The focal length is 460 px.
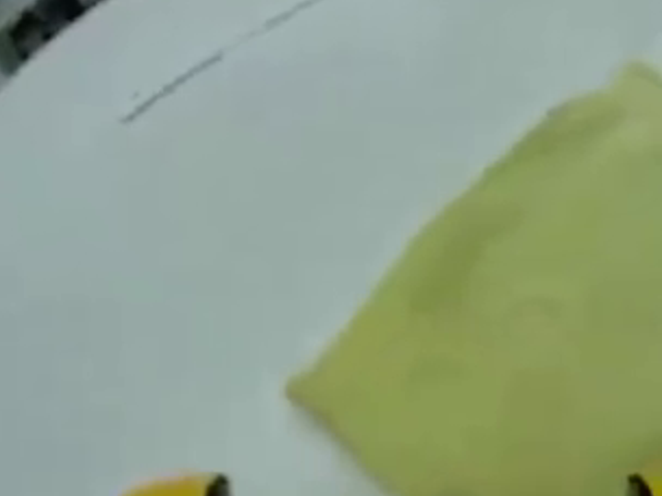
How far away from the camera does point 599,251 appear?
0.714 ft

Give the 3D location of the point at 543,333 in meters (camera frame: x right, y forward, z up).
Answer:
(0.101, 0.202, -0.041)

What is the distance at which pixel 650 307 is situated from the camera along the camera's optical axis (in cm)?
19.1

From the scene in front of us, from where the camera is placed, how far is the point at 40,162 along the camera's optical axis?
471 millimetres

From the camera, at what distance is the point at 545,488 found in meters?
0.162

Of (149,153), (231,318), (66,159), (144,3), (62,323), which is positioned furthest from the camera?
(144,3)

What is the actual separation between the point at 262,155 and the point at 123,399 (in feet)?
0.644

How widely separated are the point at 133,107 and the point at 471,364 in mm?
433

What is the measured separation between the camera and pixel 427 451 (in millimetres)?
188

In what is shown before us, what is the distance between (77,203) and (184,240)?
0.161 m

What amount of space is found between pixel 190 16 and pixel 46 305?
438 millimetres

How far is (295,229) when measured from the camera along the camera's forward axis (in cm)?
29.0

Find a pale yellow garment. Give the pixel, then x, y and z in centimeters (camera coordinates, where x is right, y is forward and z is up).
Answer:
(602, 320), at (13.1, 19.6, -3.4)

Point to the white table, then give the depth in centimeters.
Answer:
(101,279), 32.1 centimeters

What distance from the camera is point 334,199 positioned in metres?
0.296

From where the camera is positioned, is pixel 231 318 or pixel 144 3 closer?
pixel 231 318

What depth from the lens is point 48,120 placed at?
1.747 ft

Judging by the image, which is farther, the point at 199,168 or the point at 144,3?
the point at 144,3

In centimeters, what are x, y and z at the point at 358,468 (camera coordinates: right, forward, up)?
(1.0, 19.8, -10.2)
